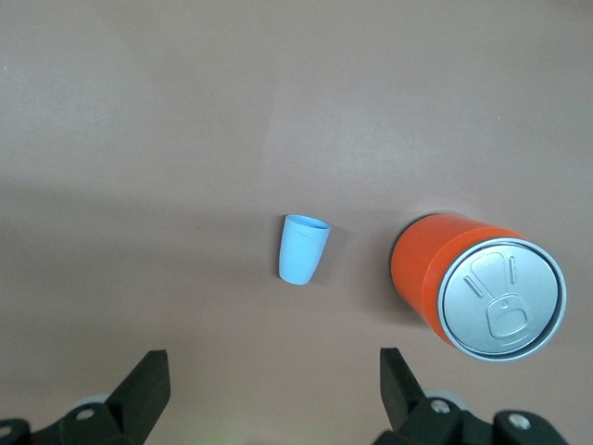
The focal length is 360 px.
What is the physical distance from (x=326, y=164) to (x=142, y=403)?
0.537 metres

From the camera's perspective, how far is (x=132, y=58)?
0.598 m

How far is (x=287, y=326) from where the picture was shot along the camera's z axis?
672 millimetres

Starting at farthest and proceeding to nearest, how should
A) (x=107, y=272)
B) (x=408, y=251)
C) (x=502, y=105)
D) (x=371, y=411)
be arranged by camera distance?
(x=371, y=411), (x=107, y=272), (x=502, y=105), (x=408, y=251)

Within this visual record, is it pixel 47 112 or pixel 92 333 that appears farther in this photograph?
pixel 92 333

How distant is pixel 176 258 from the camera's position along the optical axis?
2.137 feet

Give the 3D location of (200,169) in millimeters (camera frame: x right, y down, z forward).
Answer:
(-172, -96, 627)

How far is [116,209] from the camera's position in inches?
25.09

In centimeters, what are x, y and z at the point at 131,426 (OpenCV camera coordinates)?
(-5.6, 6.8, 11.9)

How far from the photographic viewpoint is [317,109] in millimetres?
612

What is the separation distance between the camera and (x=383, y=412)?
69.8cm

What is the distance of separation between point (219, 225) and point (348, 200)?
0.772ft

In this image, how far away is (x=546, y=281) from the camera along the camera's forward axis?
0.445m

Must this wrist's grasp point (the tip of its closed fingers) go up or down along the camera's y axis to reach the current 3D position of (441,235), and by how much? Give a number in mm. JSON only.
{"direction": "up", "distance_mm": 44}

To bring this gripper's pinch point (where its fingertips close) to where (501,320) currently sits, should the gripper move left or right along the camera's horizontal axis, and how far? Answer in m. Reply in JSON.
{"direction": "right", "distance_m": 0.268}

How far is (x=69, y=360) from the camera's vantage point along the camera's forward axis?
0.681 metres

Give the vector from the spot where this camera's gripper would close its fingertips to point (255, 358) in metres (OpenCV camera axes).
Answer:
(-0.072, 0.196, 0.518)

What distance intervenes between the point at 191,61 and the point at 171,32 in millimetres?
55

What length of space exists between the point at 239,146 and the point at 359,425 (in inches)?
22.92

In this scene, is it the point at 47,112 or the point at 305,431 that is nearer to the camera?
the point at 47,112

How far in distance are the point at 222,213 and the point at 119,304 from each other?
0.263 metres

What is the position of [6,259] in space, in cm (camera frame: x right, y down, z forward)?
(-53.4, 6.4, 65.0)

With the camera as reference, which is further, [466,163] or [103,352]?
[103,352]

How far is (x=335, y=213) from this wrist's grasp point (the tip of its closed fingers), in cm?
48.8

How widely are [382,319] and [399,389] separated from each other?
0.577 metres

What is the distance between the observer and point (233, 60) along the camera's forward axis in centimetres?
59.9

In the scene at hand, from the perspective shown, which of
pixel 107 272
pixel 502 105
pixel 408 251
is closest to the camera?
pixel 408 251
